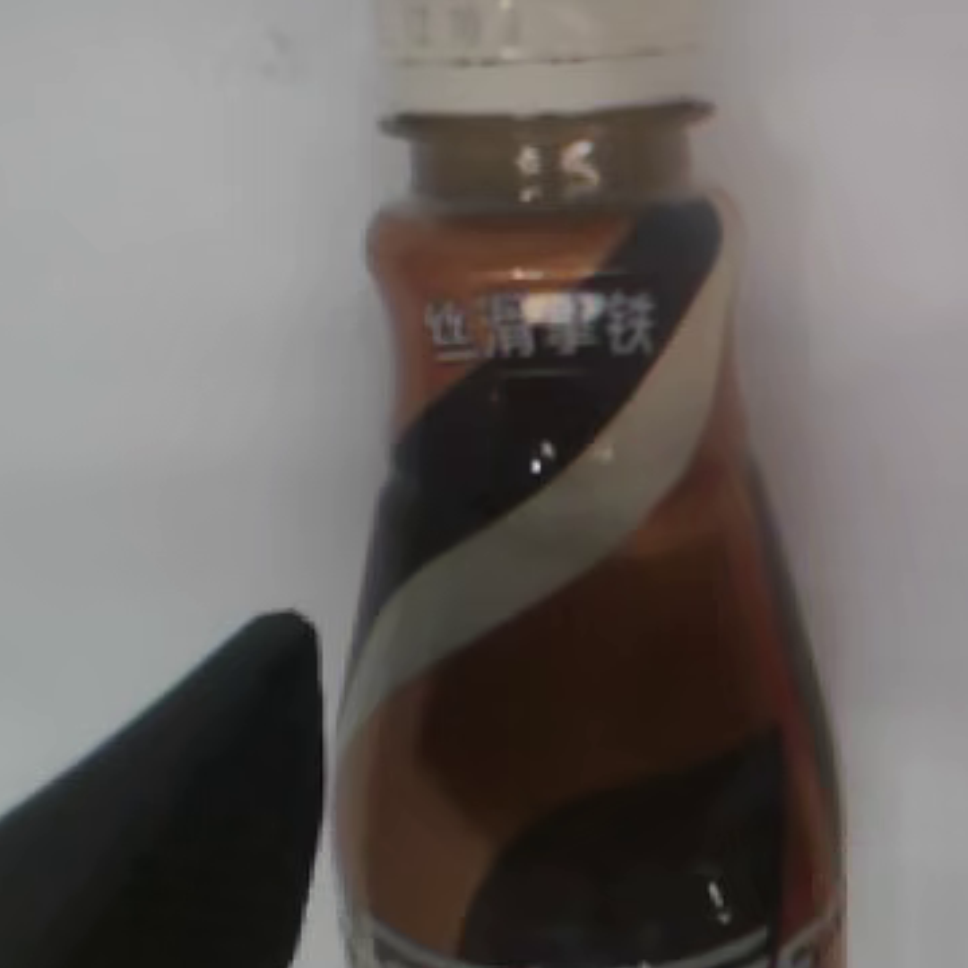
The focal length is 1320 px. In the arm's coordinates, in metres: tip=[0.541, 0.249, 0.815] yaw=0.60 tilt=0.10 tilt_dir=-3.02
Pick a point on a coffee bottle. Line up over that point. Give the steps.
Coffee bottle: pixel (571, 641)
Spot straight below the gripper: (662, 705)
Gap right in the picture ≈ -0.008 m
Gap up in the picture ≈ 0.006 m
Picture right, in the arm's axes = (cos(yaw), sin(yaw)) = (cos(0.60), sin(0.60)) = (0.825, 0.565)
Picture up, in the arm's axes = (-sin(yaw), cos(yaw)) = (-0.565, 0.825)
Move = gap right × picture right + gap up × picture up = -0.008 × (0.825, 0.565) + 0.006 × (-0.565, 0.825) = (-0.010, 0.000) m
Target = tip + move = (0.541, 0.249) + (-0.010, 0.000) = (0.531, 0.249) m
Length of the move = √((-0.010)² + 0.000²) = 0.010 m
Lined up before moving (within 0.02 m)? 0.010 < 0.02, so yes
